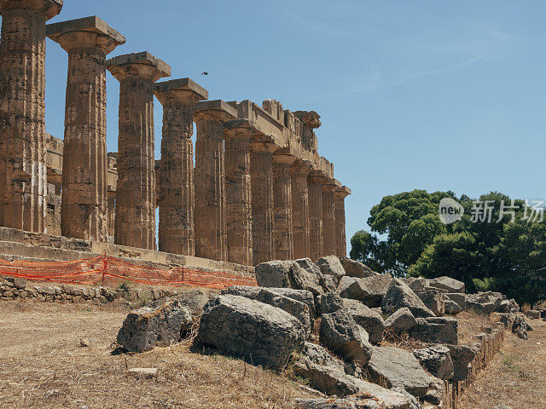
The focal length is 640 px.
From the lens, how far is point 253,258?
94.2 feet

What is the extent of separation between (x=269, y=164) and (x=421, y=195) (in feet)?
97.7

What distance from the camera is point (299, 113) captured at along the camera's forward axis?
34.5 metres

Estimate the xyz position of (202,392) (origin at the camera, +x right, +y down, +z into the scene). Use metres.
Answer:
(-0.64, 1.72, 5.83)

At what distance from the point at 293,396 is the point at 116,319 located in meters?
6.15

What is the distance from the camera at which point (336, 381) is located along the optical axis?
730cm

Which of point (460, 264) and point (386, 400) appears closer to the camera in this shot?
point (386, 400)

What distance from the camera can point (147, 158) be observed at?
2062 cm

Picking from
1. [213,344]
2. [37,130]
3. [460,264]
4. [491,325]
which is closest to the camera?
[213,344]

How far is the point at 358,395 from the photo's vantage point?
684 centimetres

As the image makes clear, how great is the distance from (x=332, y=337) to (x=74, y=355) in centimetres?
343

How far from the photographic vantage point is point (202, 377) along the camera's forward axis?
243 inches

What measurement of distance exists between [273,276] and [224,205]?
15046 millimetres

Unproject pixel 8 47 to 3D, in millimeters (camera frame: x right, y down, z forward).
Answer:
(-6796, -4039, 16594)

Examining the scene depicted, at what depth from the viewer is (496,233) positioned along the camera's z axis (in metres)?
41.6

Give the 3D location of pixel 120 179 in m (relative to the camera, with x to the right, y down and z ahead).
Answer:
(-4.87, -0.81, 20.59)

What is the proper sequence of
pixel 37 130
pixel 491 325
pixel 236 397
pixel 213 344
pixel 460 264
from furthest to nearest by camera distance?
pixel 460 264 > pixel 491 325 > pixel 37 130 > pixel 213 344 > pixel 236 397

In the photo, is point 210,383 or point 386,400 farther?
point 386,400

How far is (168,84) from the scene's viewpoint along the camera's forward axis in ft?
74.6

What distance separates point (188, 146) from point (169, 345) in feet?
54.0

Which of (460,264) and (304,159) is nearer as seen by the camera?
(304,159)

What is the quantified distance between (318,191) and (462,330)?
20.1 meters

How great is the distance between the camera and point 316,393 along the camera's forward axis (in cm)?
683
